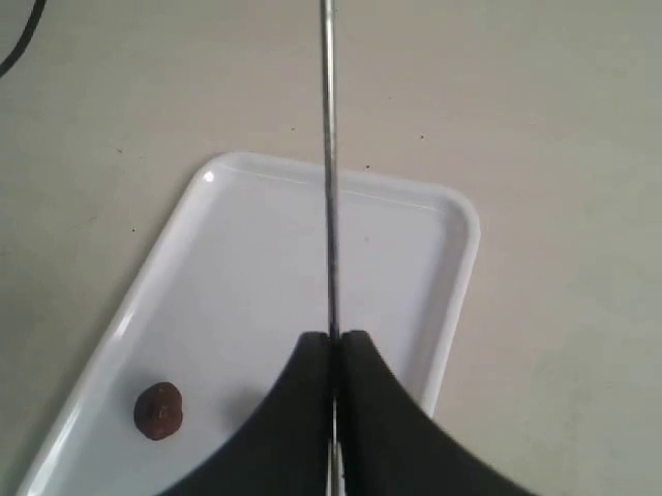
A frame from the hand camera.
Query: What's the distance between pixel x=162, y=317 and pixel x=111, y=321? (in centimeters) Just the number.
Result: 3.1
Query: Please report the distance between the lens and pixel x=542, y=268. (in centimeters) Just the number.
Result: 26.8
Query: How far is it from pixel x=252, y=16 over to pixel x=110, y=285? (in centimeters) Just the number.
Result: 25.1
